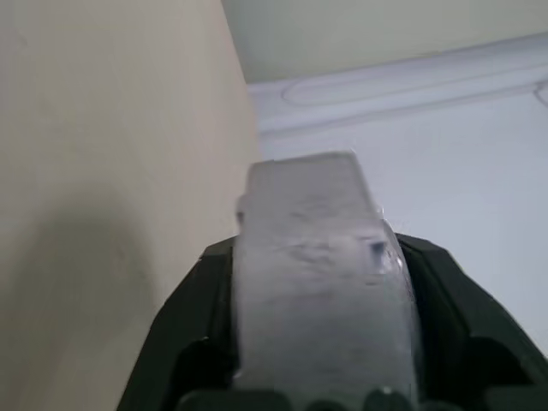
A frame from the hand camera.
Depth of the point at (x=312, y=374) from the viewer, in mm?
Approximately 61 mm.
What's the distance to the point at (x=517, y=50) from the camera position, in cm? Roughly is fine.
Around 90 cm.
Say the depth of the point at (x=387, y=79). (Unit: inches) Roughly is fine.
37 in.
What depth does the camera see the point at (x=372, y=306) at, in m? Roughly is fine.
About 0.06 m.
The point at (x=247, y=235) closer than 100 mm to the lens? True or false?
true
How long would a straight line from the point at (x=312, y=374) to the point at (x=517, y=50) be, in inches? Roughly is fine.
I get 46 in.
